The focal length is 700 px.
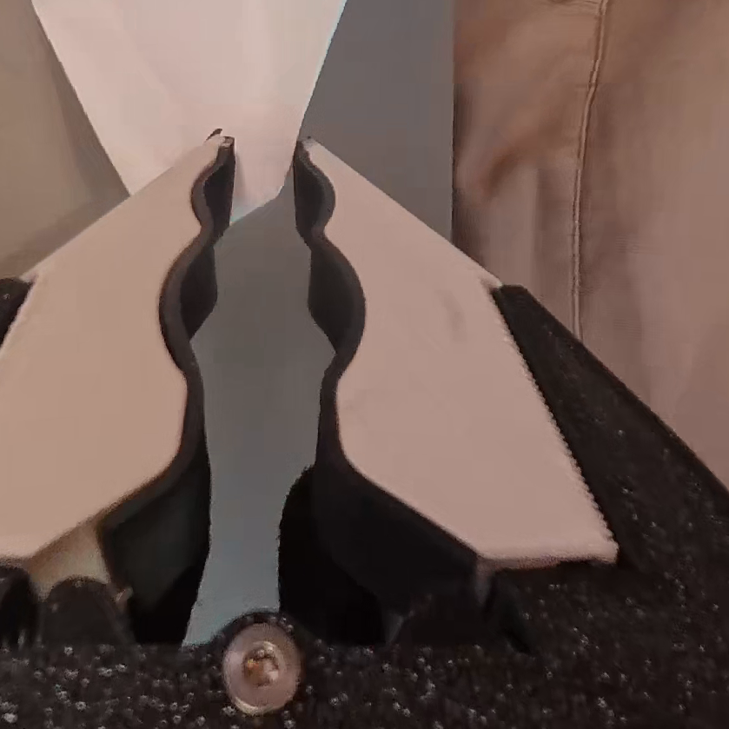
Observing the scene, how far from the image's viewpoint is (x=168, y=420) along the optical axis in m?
0.08

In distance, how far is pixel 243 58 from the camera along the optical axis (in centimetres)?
16.9

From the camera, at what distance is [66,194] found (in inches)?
5.49

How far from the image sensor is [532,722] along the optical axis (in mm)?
57

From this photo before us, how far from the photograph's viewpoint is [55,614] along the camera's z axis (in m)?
0.06

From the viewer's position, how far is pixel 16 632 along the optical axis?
63 mm

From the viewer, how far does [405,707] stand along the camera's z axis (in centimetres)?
5.7

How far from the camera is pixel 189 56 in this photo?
0.16m

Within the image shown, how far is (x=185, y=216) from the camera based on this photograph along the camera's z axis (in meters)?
0.10
